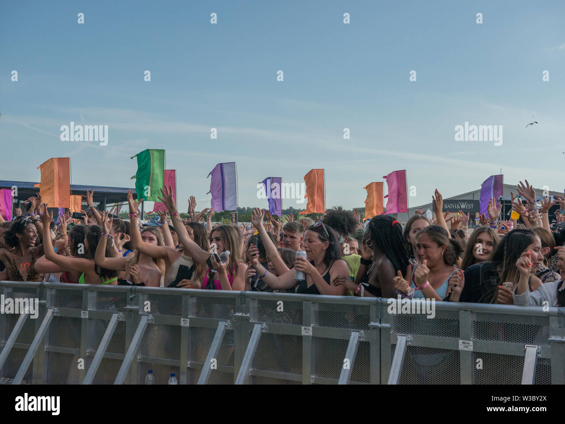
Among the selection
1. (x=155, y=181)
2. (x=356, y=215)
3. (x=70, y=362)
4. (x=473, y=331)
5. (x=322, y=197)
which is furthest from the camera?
(x=322, y=197)

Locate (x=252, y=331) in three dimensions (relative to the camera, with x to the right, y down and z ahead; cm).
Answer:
(-24, 93, 404)

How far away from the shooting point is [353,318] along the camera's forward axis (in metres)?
3.66

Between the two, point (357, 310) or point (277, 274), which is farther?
point (277, 274)

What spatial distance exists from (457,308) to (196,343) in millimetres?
2107

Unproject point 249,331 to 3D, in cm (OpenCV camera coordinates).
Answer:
(-26, 93, 404)

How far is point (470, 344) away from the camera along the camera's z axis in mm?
3231

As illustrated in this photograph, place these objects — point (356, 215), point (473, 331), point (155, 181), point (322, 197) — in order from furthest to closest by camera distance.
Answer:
point (322, 197)
point (155, 181)
point (356, 215)
point (473, 331)

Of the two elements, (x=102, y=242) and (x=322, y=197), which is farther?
(x=322, y=197)

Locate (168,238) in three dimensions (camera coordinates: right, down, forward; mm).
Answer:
(-1290, 299, 5839)

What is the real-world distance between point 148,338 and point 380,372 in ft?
6.73

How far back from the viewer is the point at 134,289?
14.8 feet

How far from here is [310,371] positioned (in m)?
3.75

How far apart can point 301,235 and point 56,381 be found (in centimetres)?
285

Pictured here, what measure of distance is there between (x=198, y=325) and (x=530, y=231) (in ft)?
8.62

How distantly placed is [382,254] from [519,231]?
3.25 feet

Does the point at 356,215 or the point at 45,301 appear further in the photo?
the point at 356,215

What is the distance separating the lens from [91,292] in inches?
188

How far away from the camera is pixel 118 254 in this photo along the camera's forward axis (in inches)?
218

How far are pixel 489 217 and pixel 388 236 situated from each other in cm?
349

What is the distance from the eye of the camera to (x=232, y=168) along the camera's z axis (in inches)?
602

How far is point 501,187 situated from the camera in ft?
48.9

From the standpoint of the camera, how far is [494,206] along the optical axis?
7.00 m
